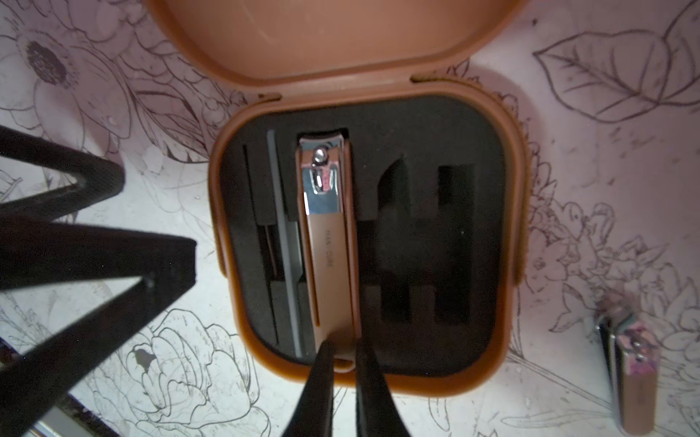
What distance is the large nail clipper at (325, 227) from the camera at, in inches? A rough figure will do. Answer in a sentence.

Seen from the camera, the large nail clipper at (325, 227) lies at a depth of 3 in.

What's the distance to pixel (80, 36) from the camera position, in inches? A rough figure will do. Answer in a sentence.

The distance from the camera to pixel (80, 36) is 4 in.

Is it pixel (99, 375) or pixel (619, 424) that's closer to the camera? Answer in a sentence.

Of the two, pixel (99, 375) and pixel (619, 424), the one nearest the camera is pixel (619, 424).

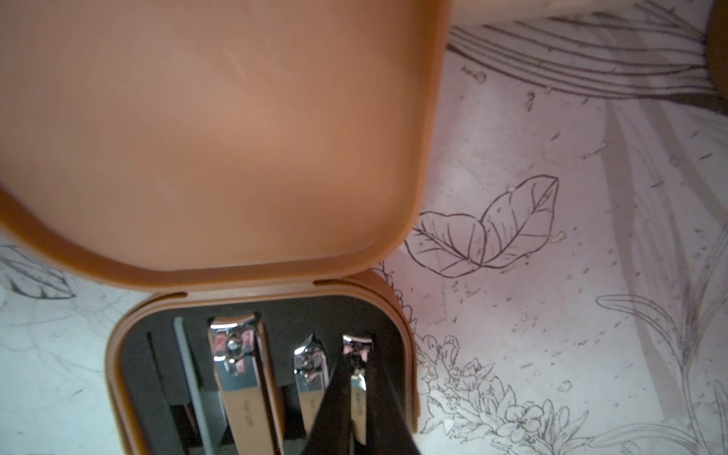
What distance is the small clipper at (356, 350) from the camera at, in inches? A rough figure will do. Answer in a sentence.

Seen from the camera, the small clipper at (356, 350) lies at a depth of 4 in.

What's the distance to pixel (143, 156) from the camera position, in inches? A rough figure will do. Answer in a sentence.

The distance from the camera to pixel (143, 156) is 3 in.

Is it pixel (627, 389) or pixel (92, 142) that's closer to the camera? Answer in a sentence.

Of the two, pixel (627, 389) and pixel (92, 142), the one nearest the camera is pixel (92, 142).

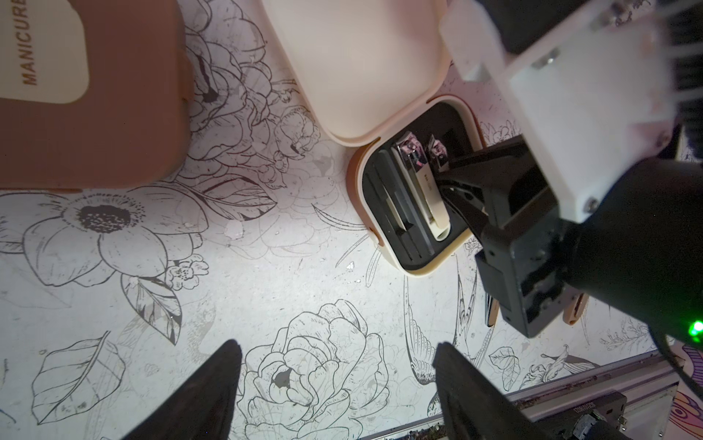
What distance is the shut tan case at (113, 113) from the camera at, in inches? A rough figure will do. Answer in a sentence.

Seen from the camera, the shut tan case at (113, 113) lies at a depth of 4 in.

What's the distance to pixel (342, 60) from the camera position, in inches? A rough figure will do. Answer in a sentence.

The distance from the camera to pixel (342, 60) is 6 in.

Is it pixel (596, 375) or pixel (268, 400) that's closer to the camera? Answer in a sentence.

Of the two, pixel (596, 375) and pixel (268, 400), the one nearest the camera is pixel (268, 400).

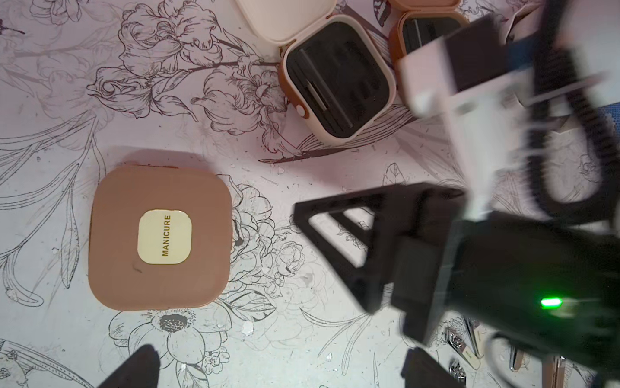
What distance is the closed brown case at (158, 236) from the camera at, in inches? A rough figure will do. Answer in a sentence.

Seen from the camera, the closed brown case at (158, 236) lies at a depth of 9 in.

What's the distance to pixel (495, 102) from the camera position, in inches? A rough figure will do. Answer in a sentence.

The distance from the camera to pixel (495, 102) is 6 in.

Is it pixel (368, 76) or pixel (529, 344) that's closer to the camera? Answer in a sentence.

Of the two, pixel (368, 76) and pixel (529, 344), the one nearest the camera is pixel (529, 344).

